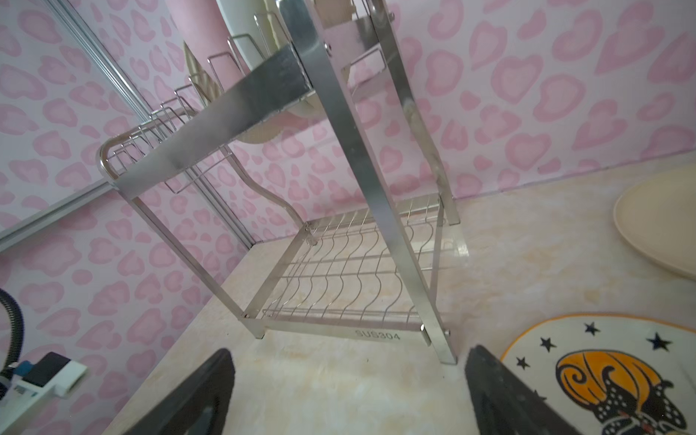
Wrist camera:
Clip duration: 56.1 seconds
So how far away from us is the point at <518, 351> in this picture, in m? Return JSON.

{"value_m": 0.274}

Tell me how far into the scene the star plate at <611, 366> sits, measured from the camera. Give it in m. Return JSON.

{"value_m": 0.240}

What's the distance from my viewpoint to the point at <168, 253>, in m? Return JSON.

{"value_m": 0.762}

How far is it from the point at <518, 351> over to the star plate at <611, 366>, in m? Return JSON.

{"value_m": 0.075}

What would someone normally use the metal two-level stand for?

It is normally used to hold dishes while they drain and dry.

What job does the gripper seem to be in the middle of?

Probably putting away dishes

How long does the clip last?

56.1 seconds

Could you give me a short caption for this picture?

Metal rack against heart-patterned walls

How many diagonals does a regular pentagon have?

A regular pentagon has five diagonals.

